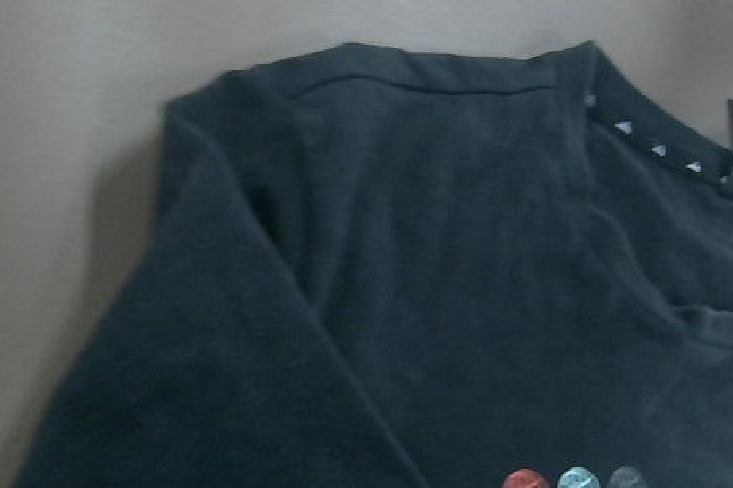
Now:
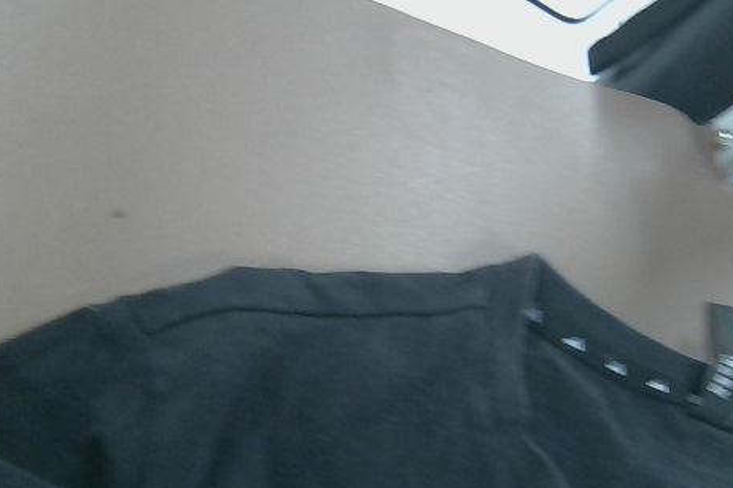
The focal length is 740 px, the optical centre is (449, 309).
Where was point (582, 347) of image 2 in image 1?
[630, 130]
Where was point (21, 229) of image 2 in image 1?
[159, 3]
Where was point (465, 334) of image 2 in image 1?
[539, 113]
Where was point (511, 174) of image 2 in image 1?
out of view
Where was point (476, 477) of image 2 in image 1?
[556, 235]
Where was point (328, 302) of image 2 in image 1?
[425, 79]
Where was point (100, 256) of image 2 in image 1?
[228, 32]
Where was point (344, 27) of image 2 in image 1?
out of view
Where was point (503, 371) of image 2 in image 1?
[571, 146]
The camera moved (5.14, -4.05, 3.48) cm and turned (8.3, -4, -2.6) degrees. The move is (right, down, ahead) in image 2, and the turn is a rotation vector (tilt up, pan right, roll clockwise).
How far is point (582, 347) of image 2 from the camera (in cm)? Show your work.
Same point in image 1: (630, 130)
Lens distortion: small
Corrected for the turn = (630, 130) rotated by (-8.3, 4, 2.6) degrees = (686, 247)
Disparity in x = 686 - 582 = 104 px
Pixels from centre = 686 - 449 = 237 px
Depth = (focal length * move right - pixels from centre * move ahead) / disparity = (740 * 5.14 - 237 * 3.48) / 104 = (3803.6 - 824.76) / 104 = 2978.84 / 104 = 28.6 cm
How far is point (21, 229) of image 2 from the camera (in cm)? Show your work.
Same point in image 1: (159, 3)
Lens distortion: small
Corrected for the turn = (159, 3) rotated by (-8.3, 4, 2.6) degrees = (240, 117)
Disparity in x = 240 - 21 = 219 px
Pixels from centre = 240 - 449 = -209 px
Depth = (focal length * move right - pixels from centre * move ahead) / disparity = (740 * 5.14 - (-209) * 3.48) / 219 = (3803.6 - (-727.32)) / 219 = 4530.92 / 219 = 20.7 cm
